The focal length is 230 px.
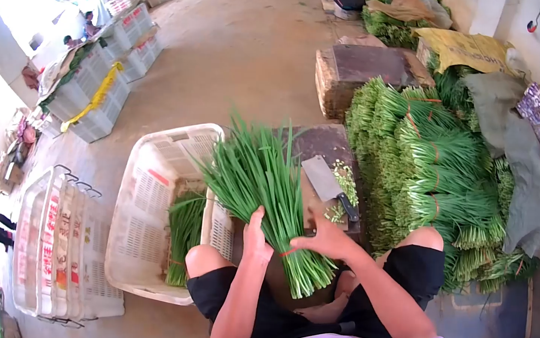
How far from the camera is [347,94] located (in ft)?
3.582

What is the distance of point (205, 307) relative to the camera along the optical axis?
0.467m

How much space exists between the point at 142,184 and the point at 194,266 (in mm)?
629

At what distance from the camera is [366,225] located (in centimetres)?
92.0

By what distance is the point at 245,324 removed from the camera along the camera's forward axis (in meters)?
0.406

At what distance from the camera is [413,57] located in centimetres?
108.0

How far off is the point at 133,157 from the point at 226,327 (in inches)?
33.27

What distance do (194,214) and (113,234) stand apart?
0.392 m

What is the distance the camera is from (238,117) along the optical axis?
0.570m

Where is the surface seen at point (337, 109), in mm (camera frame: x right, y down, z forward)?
(361, -327, 1178)

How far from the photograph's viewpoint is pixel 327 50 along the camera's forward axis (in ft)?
3.728

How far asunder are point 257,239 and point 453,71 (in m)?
1.240

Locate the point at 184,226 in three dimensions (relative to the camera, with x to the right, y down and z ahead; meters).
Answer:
(-0.390, 0.255, 0.975)

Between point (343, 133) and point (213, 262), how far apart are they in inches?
26.42

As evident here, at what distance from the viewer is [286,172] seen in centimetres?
52.2

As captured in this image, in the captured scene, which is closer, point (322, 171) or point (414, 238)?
point (414, 238)

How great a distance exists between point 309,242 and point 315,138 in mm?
506

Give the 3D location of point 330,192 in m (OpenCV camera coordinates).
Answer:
(0.197, 0.075, 0.728)

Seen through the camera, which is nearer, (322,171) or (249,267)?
(249,267)

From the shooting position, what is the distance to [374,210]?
2.818ft
